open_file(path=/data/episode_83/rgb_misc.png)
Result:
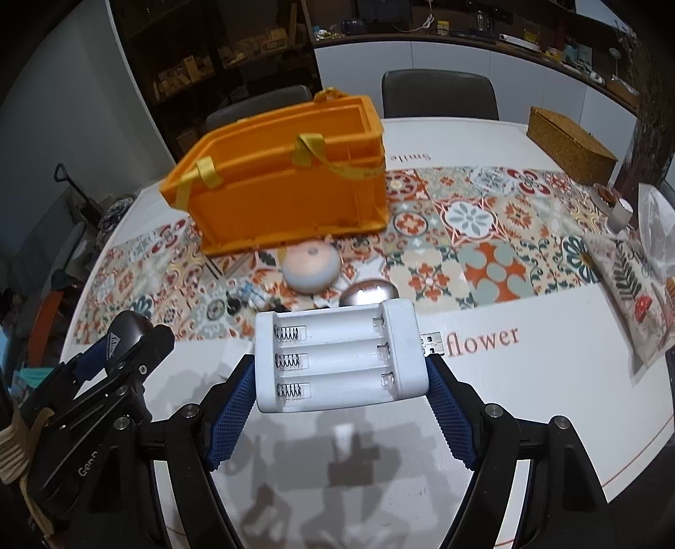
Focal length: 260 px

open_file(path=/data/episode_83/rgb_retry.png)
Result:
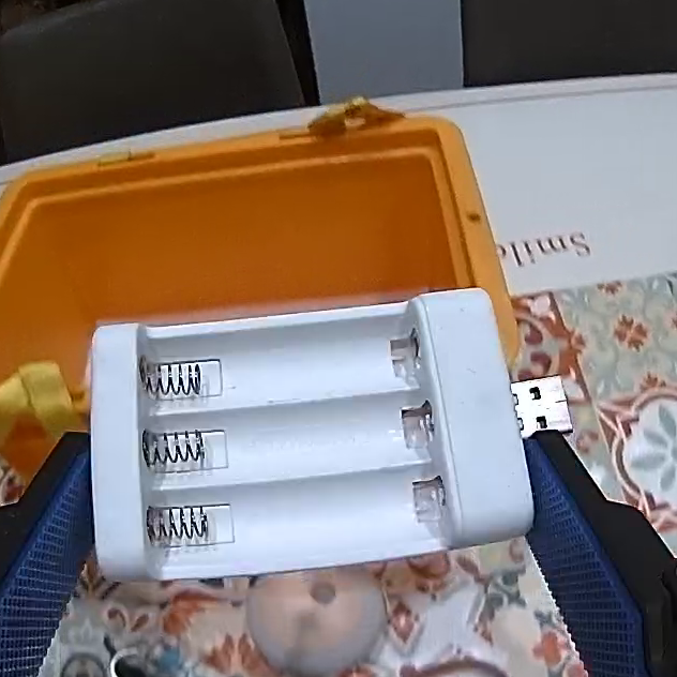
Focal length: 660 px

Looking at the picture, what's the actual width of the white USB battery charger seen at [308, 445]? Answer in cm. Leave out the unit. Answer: 4.6
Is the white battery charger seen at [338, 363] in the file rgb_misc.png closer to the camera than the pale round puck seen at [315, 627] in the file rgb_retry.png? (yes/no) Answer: yes
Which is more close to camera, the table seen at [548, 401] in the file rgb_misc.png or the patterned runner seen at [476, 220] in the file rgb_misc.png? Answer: table
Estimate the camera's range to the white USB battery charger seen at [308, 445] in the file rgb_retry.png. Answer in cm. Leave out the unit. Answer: 11.4
